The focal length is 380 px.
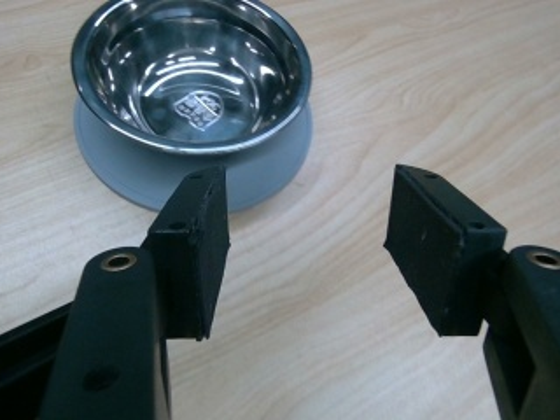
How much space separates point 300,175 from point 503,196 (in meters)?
0.156

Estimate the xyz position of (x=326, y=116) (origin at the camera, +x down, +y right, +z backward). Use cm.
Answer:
(-7.1, 3.5, -28.8)

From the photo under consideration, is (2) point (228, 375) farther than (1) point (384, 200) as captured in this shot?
No

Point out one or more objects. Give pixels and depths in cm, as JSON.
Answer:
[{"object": "steel bowl", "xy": [189, 70], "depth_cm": 27.5}]

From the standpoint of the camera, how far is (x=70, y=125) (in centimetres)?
24.8

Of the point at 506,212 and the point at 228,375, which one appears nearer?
the point at 228,375

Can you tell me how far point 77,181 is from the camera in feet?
0.761

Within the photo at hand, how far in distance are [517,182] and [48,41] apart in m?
0.368

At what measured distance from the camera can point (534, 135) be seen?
1.045 feet

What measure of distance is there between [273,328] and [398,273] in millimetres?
87

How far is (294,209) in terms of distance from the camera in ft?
0.813

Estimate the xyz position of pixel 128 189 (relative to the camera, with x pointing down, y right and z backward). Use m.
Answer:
(-0.012, -0.092, -0.231)

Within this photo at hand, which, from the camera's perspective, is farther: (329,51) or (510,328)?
(329,51)

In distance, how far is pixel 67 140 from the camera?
0.243m

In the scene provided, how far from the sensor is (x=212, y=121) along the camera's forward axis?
26.5cm

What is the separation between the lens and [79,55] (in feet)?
0.676

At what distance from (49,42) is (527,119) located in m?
0.390

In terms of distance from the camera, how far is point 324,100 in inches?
11.62
